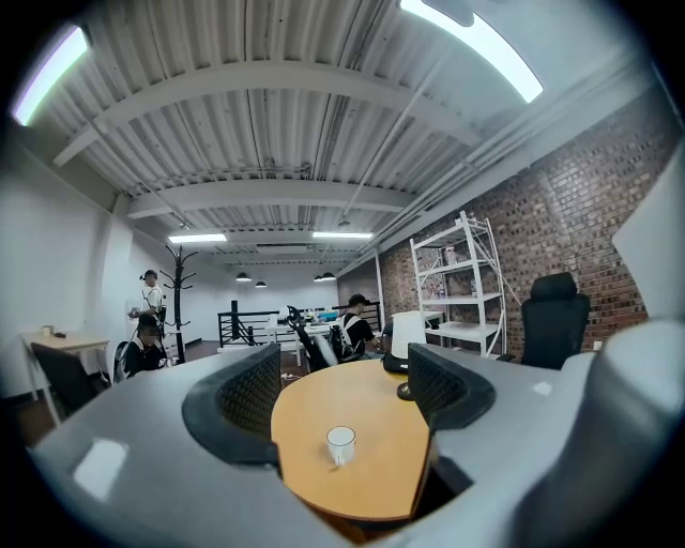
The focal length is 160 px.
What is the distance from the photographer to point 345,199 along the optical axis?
223.5cm

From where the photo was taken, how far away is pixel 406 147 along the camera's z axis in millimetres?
1636

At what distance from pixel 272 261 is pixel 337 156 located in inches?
143.86

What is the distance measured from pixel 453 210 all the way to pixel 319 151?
2.092m

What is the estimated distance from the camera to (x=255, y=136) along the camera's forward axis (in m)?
1.297

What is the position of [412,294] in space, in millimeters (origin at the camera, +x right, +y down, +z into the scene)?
(1430, 516, 3161)

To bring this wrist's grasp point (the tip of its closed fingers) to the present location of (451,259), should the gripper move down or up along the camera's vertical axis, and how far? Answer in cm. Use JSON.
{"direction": "up", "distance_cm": 18.1}

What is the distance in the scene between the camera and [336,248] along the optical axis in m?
4.870

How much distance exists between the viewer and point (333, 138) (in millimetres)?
1506

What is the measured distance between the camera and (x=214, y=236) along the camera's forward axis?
2253 millimetres

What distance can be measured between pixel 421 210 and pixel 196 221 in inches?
172.63

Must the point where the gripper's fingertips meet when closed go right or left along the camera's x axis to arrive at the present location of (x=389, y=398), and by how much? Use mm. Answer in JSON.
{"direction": "right", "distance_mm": 190}

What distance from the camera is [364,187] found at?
2.359 meters

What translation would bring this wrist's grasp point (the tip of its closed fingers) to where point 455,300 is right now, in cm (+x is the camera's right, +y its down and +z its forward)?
(128.3, 29.7, 151.6)

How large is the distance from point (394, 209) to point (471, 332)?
6.969ft

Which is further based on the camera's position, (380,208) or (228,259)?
(228,259)

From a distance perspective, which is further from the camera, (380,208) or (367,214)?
(367,214)

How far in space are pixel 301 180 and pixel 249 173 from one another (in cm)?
72.4

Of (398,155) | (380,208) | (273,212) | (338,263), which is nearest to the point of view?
(398,155)

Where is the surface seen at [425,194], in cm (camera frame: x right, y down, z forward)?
(117.4, -108.7, 204.0)

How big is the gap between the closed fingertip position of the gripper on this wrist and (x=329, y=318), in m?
3.074

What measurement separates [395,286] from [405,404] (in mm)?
3360

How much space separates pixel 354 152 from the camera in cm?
172.8

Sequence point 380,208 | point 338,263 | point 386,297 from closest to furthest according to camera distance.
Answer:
point 380,208 < point 386,297 < point 338,263

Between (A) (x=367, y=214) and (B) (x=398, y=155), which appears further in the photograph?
(A) (x=367, y=214)

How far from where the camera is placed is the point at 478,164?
1.331 metres

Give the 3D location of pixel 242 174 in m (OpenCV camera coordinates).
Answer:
(-1.382, -1.304, 1.806)
